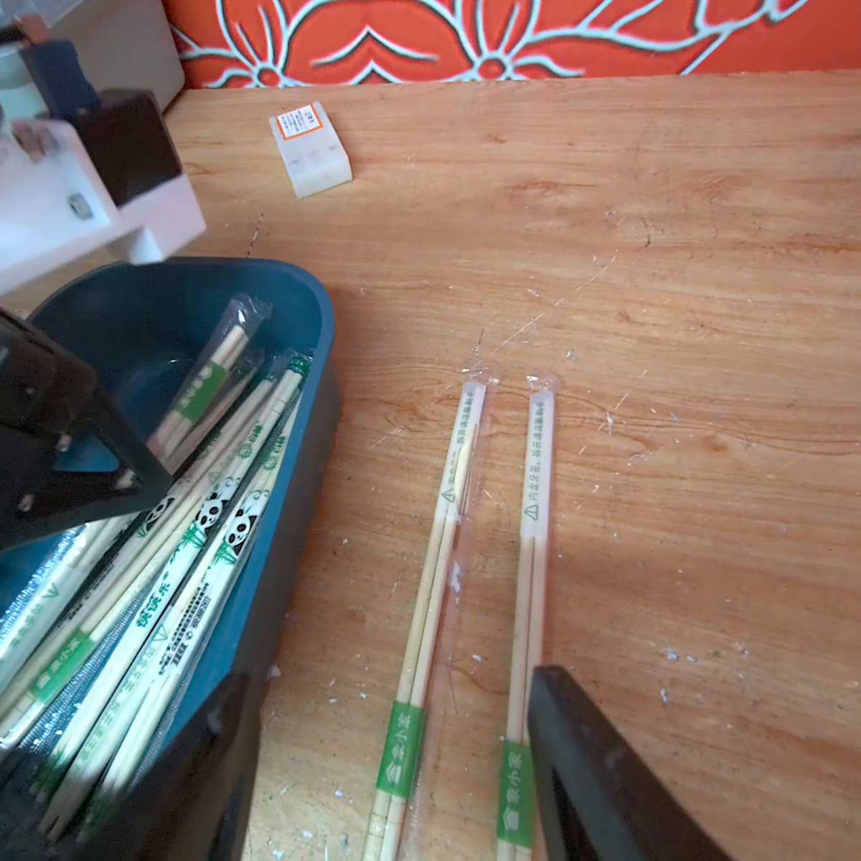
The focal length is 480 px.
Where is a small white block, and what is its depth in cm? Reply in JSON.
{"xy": [304, 135], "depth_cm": 40.1}
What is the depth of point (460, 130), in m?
0.40
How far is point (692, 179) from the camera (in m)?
0.33
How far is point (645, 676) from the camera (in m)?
0.18
